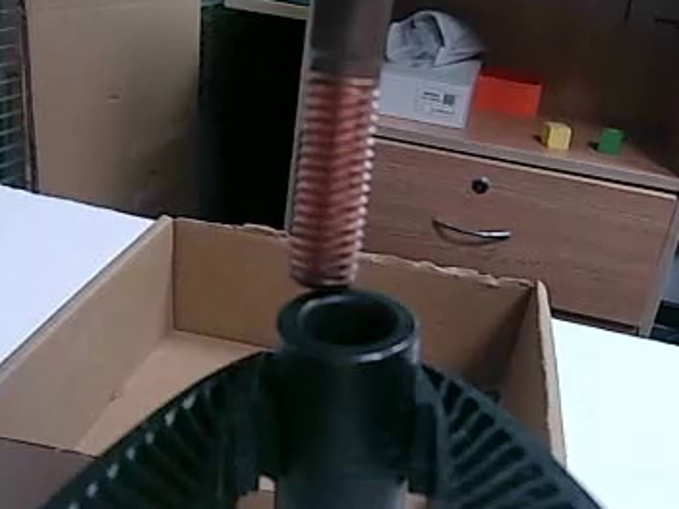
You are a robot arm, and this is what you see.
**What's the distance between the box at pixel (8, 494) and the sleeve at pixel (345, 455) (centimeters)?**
12.2 cm

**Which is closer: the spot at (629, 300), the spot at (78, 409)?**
the spot at (78, 409)

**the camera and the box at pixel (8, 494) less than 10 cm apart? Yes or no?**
no

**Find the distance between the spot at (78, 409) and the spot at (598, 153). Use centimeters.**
89.1 cm

